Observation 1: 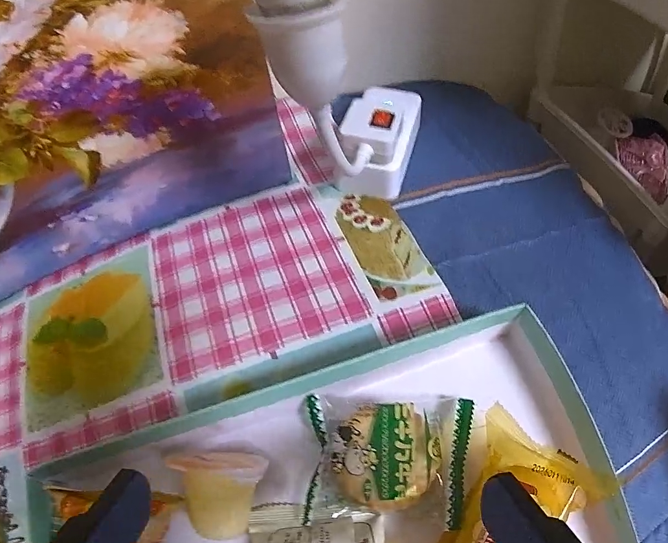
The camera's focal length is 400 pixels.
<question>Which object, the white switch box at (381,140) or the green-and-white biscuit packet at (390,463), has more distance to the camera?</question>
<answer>white switch box</answer>
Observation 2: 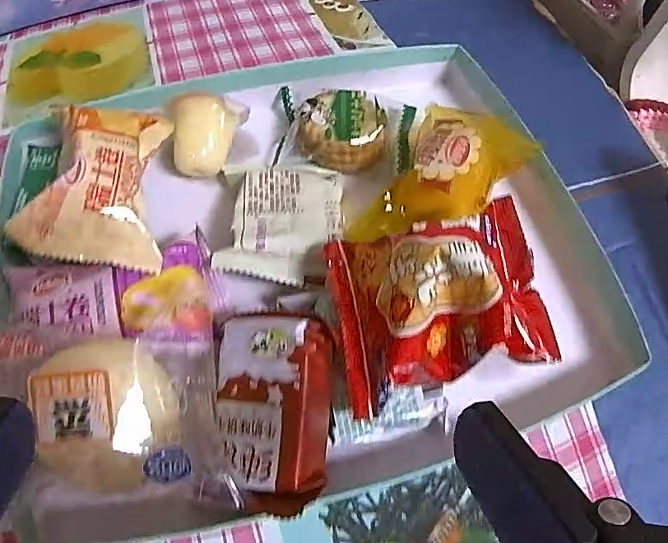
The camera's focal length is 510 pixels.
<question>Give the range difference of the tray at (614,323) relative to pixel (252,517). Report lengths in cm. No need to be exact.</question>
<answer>7</answer>
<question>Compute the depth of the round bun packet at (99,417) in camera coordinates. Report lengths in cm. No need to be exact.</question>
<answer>14</answer>
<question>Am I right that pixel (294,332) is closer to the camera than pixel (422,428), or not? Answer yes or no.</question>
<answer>Yes.</answer>
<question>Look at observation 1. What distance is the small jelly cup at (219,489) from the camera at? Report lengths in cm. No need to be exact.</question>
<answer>14</answer>
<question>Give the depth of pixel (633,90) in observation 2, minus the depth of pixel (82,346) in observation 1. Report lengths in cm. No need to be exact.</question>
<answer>14</answer>
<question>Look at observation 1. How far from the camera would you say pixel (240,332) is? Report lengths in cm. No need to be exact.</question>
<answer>23</answer>
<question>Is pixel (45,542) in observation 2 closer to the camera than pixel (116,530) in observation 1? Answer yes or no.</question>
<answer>No.</answer>
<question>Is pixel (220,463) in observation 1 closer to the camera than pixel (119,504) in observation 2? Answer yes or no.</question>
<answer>Yes.</answer>
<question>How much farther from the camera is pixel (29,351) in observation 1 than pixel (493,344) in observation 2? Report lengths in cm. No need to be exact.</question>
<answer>6</answer>
